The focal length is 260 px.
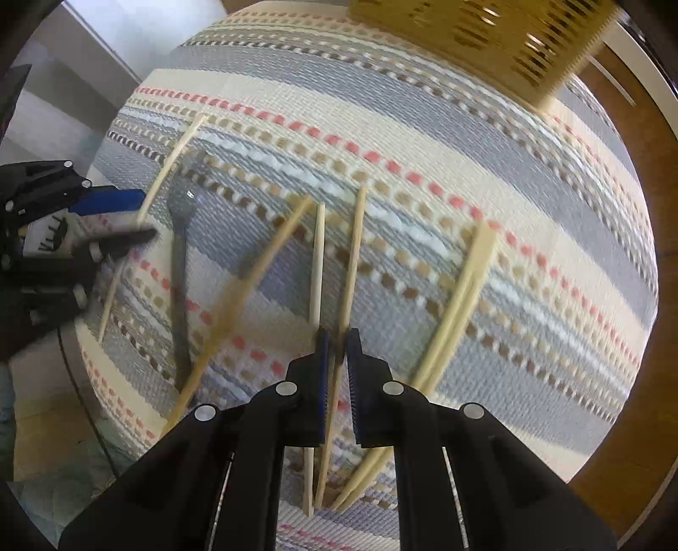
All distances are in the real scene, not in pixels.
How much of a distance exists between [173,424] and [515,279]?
0.788ft

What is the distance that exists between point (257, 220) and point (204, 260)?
41 millimetres

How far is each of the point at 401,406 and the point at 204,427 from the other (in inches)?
2.27

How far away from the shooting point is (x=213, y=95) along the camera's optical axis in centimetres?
14.8

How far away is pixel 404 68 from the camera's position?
134 mm

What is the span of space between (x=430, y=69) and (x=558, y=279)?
0.165 m

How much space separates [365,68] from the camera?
13.7 cm

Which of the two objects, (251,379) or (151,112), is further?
(151,112)

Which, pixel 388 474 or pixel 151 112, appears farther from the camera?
pixel 151 112

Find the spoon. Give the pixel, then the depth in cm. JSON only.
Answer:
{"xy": [182, 237], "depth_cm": 14.2}

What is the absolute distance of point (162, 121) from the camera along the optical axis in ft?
0.498

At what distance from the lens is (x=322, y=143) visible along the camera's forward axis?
0.137 m

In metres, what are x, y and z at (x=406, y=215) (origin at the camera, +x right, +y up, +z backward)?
(0.035, 0.032, -0.130)

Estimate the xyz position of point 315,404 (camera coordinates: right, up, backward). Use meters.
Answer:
(-0.007, -0.040, -0.074)

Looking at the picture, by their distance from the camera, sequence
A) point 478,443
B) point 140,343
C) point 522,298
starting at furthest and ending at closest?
point 140,343
point 522,298
point 478,443

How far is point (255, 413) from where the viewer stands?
65 mm

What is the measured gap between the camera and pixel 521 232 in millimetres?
123

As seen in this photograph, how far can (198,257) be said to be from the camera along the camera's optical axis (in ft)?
0.460
